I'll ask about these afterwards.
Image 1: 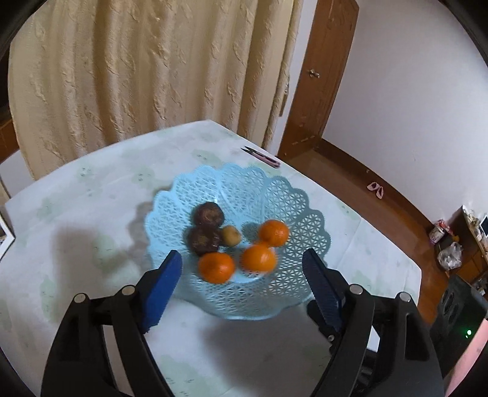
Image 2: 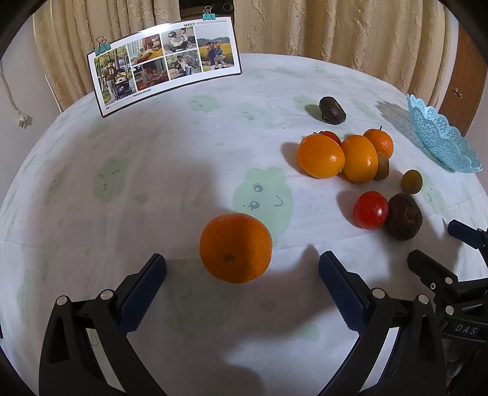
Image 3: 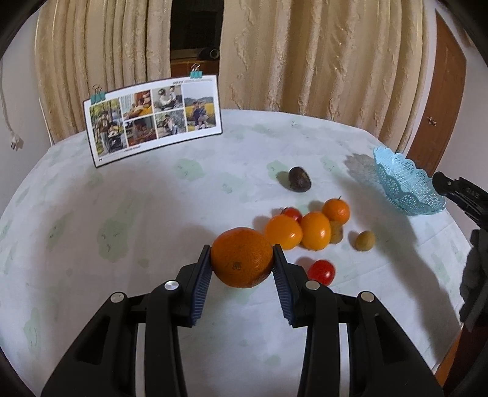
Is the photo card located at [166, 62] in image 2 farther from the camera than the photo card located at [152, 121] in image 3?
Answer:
Nope
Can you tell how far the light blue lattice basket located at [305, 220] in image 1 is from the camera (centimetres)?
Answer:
25.1
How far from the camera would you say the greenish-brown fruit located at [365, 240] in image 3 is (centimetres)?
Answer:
19.8
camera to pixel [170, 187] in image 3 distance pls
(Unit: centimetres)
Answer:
26.7
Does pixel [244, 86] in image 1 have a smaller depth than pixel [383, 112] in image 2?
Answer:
Nope
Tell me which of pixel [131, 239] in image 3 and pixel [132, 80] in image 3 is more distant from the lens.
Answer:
pixel [132, 80] in image 3
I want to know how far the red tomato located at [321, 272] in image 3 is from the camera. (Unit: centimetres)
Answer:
16.3
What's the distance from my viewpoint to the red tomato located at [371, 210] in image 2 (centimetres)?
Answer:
11.2
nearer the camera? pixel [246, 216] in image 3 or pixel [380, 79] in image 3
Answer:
pixel [246, 216] in image 3
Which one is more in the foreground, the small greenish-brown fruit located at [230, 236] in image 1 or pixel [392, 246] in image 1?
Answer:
small greenish-brown fruit located at [230, 236] in image 1
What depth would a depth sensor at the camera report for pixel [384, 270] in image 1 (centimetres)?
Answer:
24.4
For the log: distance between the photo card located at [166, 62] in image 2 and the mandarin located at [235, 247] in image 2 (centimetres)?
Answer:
35.7
